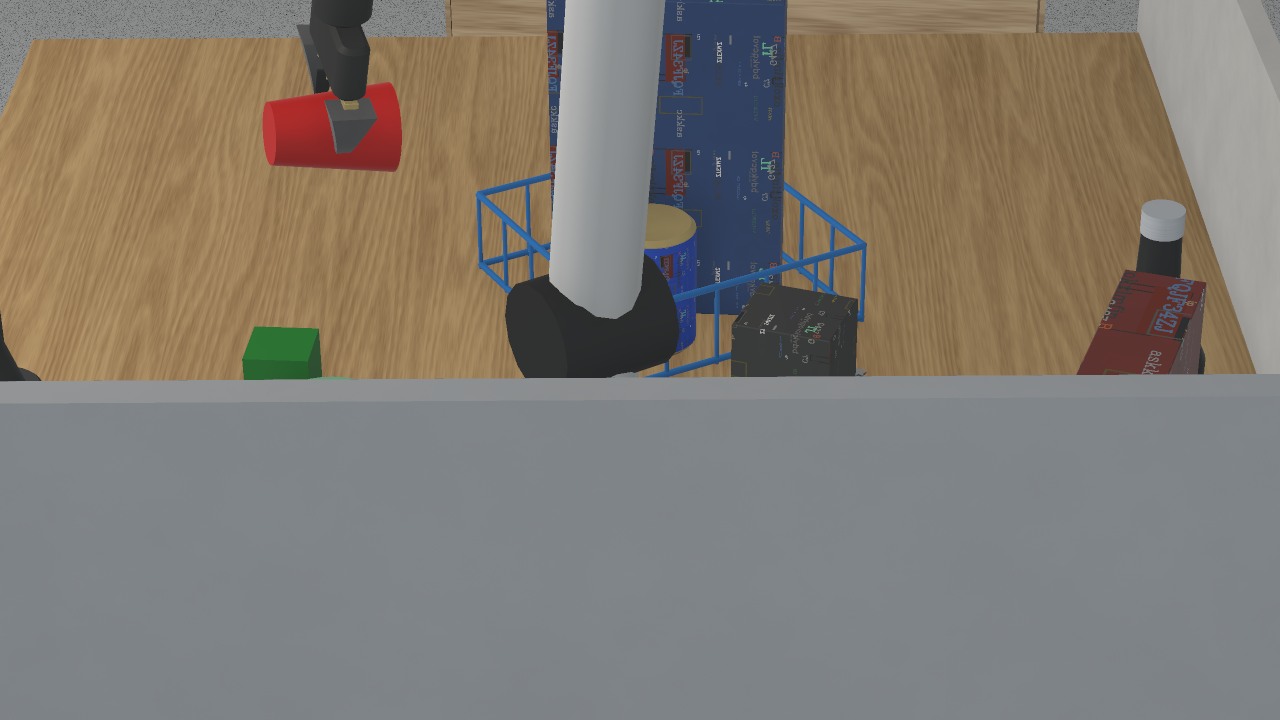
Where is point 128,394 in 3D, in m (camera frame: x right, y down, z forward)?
(-0.234, 0.016, 1.391)

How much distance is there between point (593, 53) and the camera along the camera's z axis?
2116mm

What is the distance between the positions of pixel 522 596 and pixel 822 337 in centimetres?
75.5

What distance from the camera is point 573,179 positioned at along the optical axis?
218.6 cm

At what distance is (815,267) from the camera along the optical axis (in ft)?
8.222

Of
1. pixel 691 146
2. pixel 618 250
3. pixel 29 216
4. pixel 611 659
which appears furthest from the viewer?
pixel 29 216

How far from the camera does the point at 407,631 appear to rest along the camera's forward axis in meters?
1.449

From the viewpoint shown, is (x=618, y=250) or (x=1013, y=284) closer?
(x=618, y=250)

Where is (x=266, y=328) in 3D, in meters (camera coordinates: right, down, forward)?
(-0.301, -0.025, 2.450)

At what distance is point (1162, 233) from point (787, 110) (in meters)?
0.881

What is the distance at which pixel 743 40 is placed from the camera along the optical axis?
244.1cm

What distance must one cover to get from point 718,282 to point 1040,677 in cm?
112.2

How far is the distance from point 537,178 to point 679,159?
178mm

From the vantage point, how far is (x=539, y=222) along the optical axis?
2718mm

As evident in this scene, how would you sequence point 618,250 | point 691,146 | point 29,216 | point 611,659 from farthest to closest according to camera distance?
1. point 29,216
2. point 691,146
3. point 618,250
4. point 611,659

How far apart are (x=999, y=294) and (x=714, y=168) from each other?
28.3cm

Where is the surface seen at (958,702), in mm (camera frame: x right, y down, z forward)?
(154, 166, 1470)

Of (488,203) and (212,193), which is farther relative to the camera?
(212,193)

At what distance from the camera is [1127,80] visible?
2.967 m

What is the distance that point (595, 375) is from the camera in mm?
2265

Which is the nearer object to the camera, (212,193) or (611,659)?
(611,659)

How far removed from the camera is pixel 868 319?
256.2cm

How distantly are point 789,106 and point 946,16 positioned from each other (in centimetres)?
89.9
